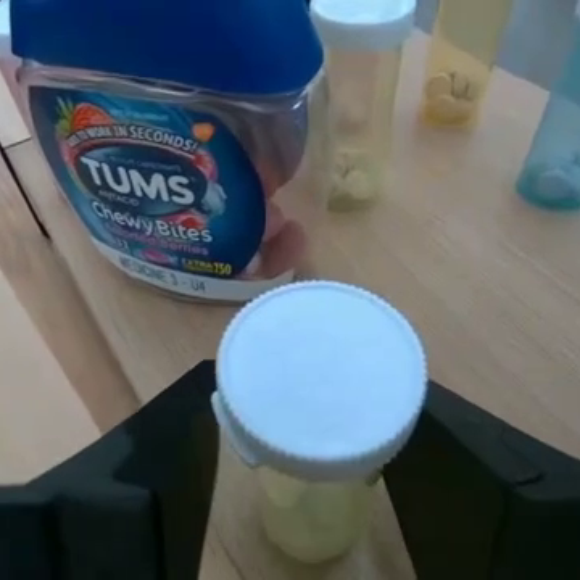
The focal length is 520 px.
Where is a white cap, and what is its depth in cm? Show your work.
Location: (319, 379)
Edge pixels: (218, 381), (426, 381)
Apparent size = 426 − 218 = 208 px
Physical size ≈ 2.8 cm
Distance = focal length × physical size ÷ apparent size = 520 × 2.8 ÷ 208 = 7.0 cm
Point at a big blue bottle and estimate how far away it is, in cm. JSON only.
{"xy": [169, 145], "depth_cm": 10.8}
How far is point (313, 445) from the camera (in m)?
0.065
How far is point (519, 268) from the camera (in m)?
0.153
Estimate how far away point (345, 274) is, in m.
0.156
